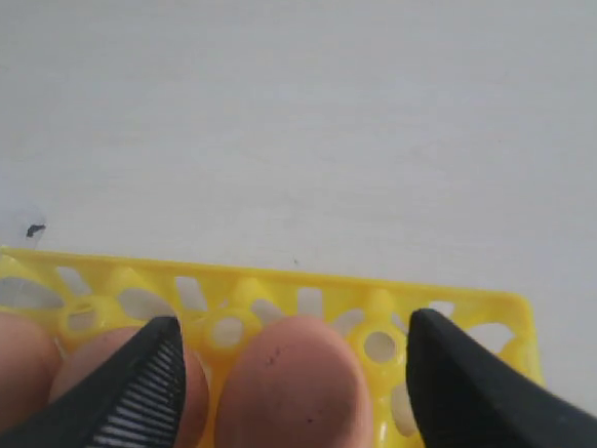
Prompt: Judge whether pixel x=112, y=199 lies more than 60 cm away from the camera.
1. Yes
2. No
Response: 2

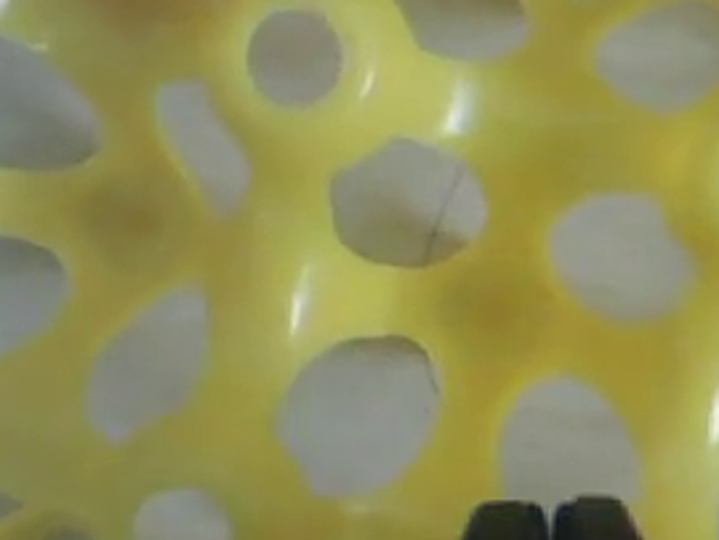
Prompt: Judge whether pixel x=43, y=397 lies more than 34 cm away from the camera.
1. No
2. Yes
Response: 1

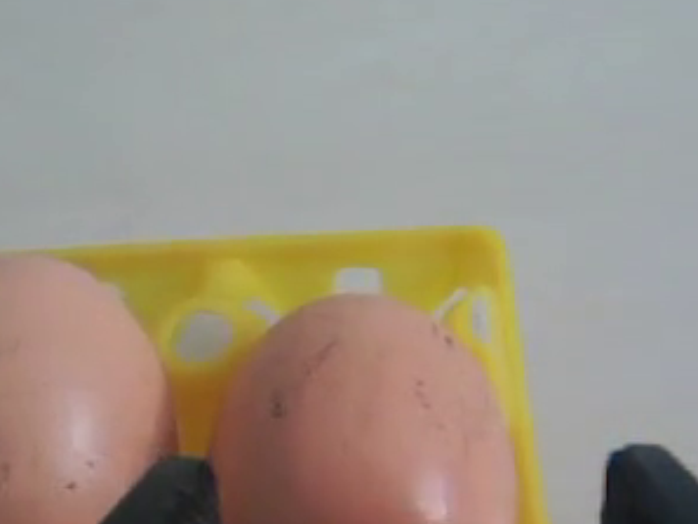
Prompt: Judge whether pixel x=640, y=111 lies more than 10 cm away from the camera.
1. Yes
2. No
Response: 1

